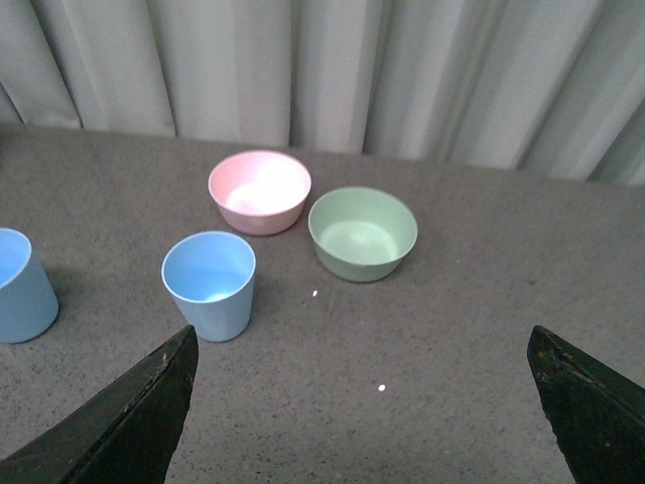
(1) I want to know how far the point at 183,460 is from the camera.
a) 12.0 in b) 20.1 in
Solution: a) 12.0 in
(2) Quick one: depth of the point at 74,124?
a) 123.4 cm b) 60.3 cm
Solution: b) 60.3 cm
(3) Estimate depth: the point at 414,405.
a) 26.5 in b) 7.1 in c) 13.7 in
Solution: c) 13.7 in
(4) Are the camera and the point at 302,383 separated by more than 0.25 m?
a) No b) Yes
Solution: b) Yes
